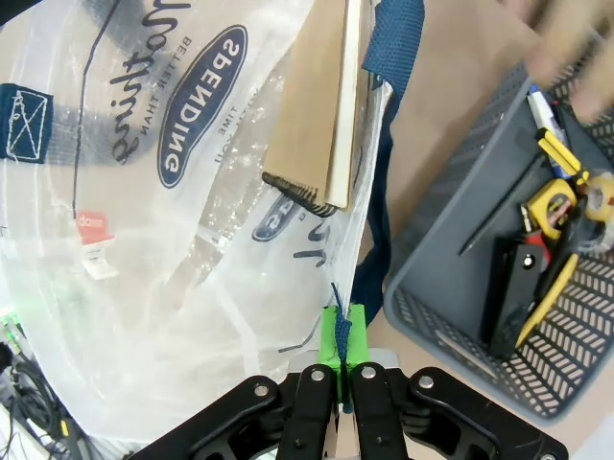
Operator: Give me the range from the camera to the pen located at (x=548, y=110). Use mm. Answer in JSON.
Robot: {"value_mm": 289}
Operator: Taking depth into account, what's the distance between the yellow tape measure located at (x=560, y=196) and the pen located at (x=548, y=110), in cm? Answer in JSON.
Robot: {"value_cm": 9.4}
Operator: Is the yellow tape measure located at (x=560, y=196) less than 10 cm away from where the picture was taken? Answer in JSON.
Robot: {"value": false}
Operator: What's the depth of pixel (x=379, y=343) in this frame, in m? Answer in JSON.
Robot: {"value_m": 0.348}
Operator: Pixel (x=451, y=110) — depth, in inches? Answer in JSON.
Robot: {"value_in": 12.5}
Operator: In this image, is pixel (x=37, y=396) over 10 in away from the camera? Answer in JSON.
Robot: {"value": true}
